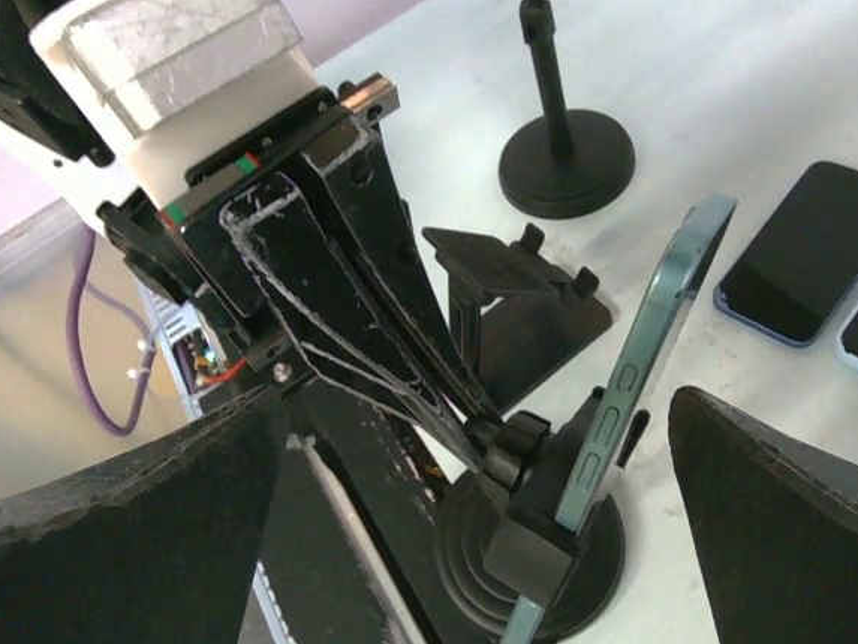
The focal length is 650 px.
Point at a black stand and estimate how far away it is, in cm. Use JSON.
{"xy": [568, 161], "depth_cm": 52.4}
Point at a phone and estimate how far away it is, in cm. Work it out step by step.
Location: (783, 288)
Opposite edges: (770, 218), (855, 279)
Span in the image = sqrt((855 - 770)^2 + (279 - 218)^2) = 105 px
Physical span ≈ 7.0 cm
Depth = focal length * physical span / span in the image = 650 * 7.0 / 105 = 43.3 cm
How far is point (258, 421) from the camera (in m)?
0.13
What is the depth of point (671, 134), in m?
0.53
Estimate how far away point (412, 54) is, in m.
0.68
